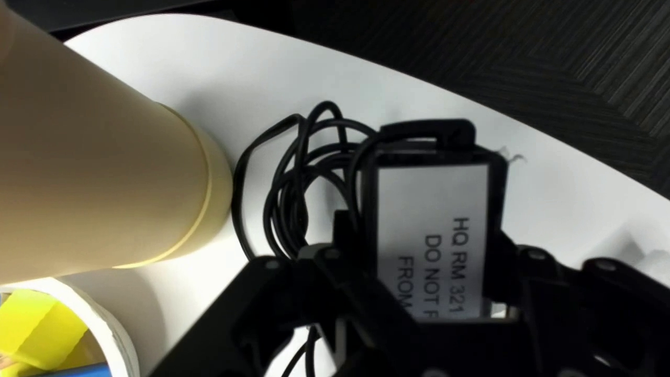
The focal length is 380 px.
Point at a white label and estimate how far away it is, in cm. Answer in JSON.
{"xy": [433, 197], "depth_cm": 13.4}
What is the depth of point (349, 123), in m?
0.242
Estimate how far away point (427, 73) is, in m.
1.063
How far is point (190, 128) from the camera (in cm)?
22.0
